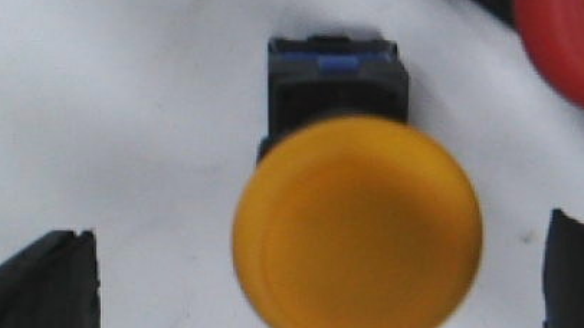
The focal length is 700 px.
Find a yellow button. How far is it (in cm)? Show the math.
Location: (357, 230)
Endpoints: (232, 236), (482, 236)
Span in pixels = 482 - 232 = 250 px
Physical span ≈ 3.8 cm
Depth = focal length × physical span / span in pixels = 700 × 3.8 / 250 = 10.6 cm
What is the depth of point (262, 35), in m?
0.173
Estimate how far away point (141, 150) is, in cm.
18.0
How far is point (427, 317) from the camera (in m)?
0.107
